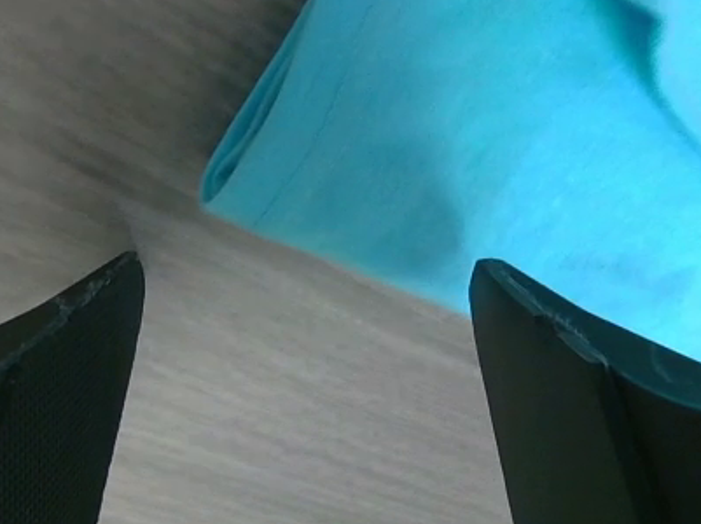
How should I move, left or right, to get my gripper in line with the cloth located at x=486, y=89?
right

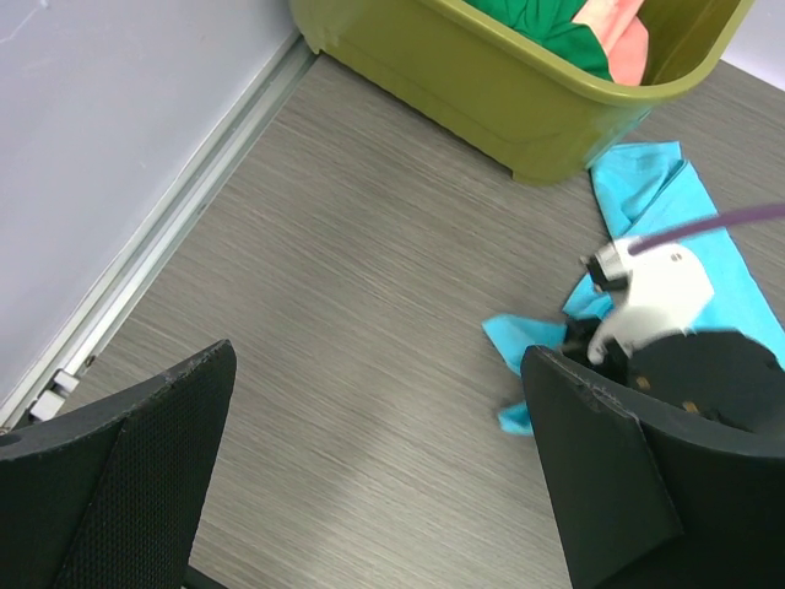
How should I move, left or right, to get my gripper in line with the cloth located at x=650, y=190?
right

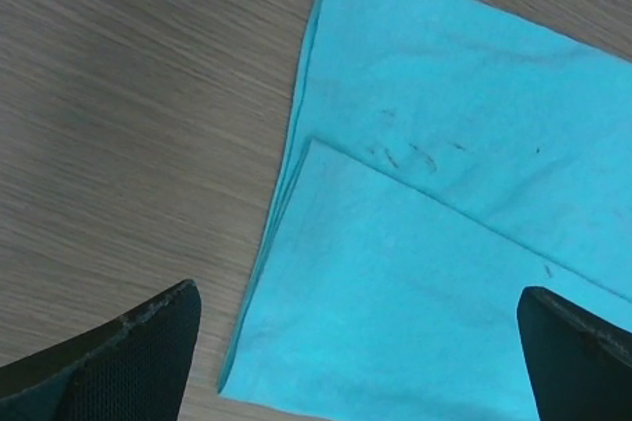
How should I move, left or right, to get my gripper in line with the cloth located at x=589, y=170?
right

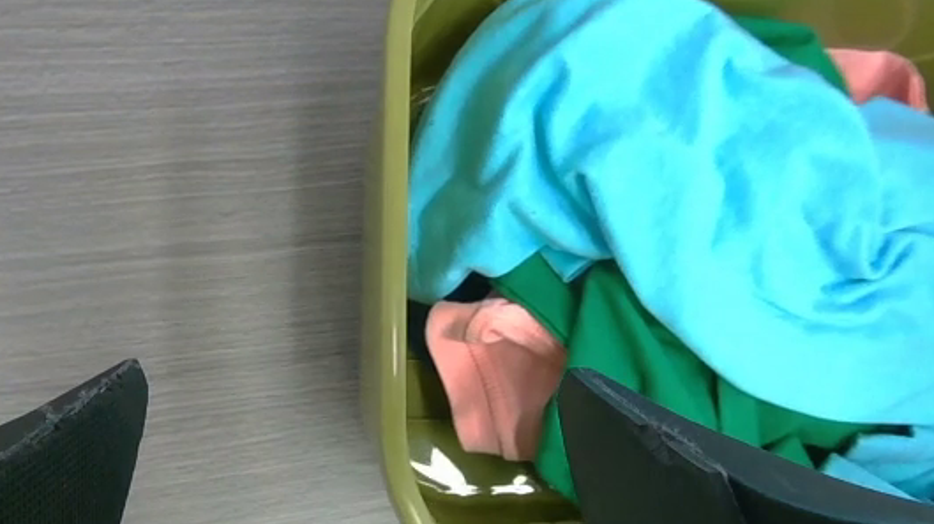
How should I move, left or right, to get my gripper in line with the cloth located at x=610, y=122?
right

